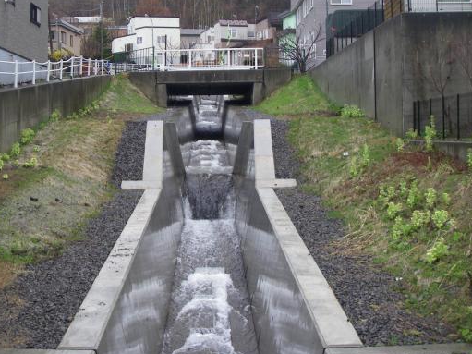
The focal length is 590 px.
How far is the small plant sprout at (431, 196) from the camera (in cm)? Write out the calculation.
Edges: (430, 187), (430, 209)
Real size ≈ 34.8 cm
Apparent size = 209 - 187 = 22 px
Depth = focal length × real size / apparent size = 590 × 34.8 / 22 = 933.3 cm
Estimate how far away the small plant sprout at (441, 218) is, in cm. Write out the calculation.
Edges: (440, 209), (440, 229)
Real size ≈ 27.9 cm
Apparent size = 229 - 209 = 20 px
Depth = focal length × real size / apparent size = 590 × 27.9 / 20 = 823.0 cm
